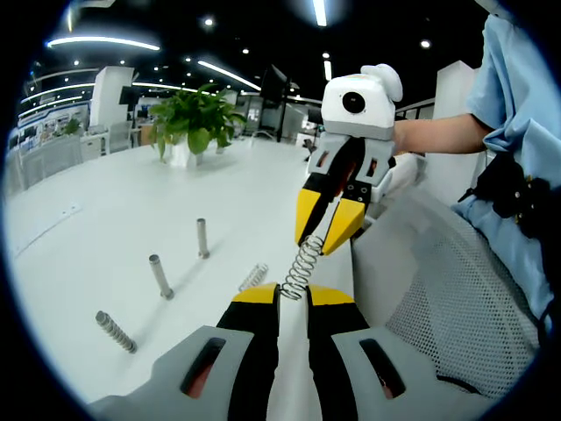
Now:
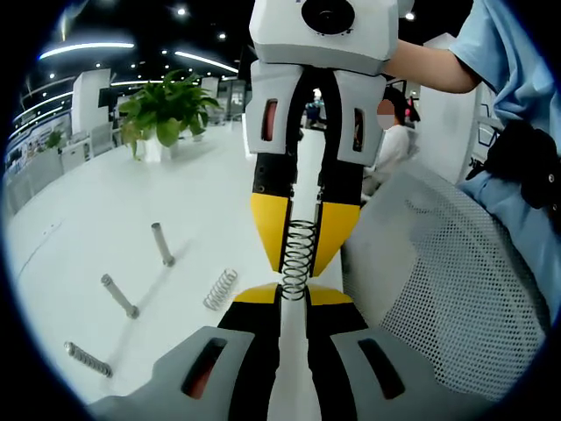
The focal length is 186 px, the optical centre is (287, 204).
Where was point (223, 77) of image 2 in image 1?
[243, 92]
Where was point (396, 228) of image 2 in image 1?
[399, 242]
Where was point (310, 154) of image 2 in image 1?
hidden
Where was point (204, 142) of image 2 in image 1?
[226, 155]
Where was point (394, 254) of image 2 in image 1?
[396, 262]
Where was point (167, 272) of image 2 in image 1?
[202, 263]
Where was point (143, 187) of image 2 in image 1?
[171, 188]
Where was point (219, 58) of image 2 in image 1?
[240, 72]
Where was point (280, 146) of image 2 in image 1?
[325, 171]
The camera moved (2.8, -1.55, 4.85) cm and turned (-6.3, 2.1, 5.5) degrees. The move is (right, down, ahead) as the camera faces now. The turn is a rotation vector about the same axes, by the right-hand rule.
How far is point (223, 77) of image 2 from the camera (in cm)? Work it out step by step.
In image 1: (243, 92)
Lens distortion: too large to triangulate
Depth by eye ≈ 464.2 cm
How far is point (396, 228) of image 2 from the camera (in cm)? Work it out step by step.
In image 1: (399, 242)
Lens distortion: too large to triangulate
Depth by eye ≈ 19.5 cm
